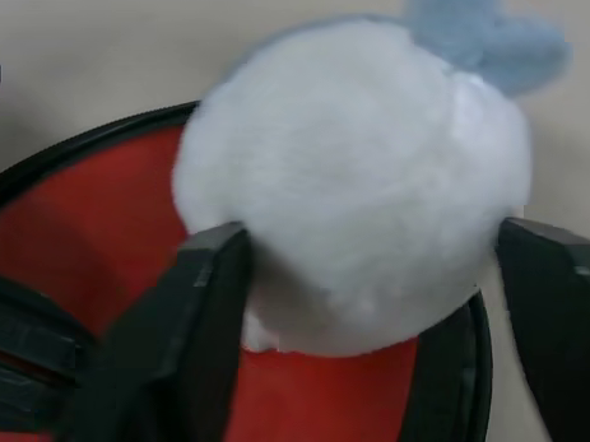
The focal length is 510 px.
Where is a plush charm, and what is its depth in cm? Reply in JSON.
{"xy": [363, 140], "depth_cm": 9.2}
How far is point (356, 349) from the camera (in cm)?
10.3
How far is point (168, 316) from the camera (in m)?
0.067
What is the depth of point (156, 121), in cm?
17.6
